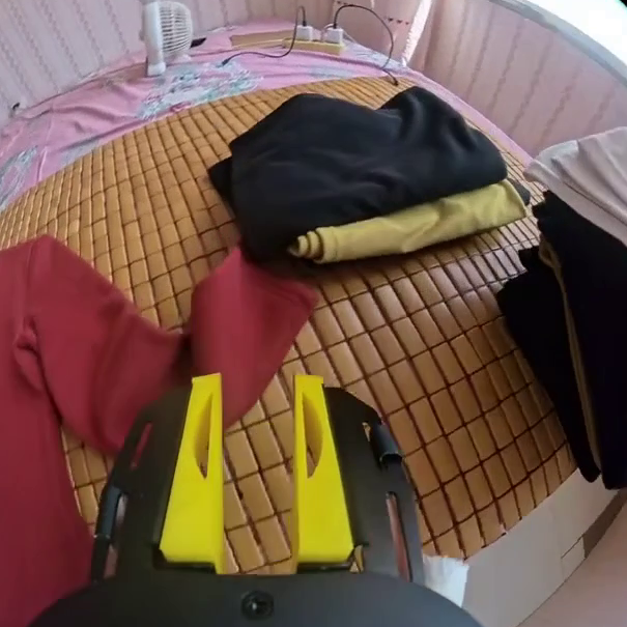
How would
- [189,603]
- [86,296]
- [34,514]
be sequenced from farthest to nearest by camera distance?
[86,296] > [34,514] > [189,603]

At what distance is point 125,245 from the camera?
0.31 meters

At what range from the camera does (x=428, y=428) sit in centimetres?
23.0

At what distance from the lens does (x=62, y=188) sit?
15.07 inches

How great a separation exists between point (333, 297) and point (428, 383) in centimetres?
11.8

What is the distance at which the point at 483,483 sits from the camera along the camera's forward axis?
209 mm

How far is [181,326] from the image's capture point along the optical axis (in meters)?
0.26

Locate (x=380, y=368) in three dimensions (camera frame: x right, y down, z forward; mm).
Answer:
(60, 46, 253)

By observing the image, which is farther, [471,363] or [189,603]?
[471,363]

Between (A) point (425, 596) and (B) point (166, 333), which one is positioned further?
(B) point (166, 333)

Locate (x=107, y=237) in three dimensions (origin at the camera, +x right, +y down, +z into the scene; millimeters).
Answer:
(-262, -113, 318)

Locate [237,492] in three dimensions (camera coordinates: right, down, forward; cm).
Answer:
(-5.7, 14.1, 19.5)

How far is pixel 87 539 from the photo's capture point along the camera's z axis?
0.15 m

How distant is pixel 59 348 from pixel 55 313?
48mm

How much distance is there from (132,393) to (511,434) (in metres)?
0.36

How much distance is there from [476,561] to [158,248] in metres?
0.46

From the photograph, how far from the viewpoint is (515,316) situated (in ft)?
0.86

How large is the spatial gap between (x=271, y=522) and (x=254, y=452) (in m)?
0.06

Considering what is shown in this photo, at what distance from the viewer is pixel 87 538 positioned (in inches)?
5.92

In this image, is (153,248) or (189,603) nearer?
(189,603)

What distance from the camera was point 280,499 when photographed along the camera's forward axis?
195 mm

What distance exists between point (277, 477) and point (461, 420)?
0.562ft

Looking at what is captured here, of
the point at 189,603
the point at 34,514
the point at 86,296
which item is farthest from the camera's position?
the point at 86,296
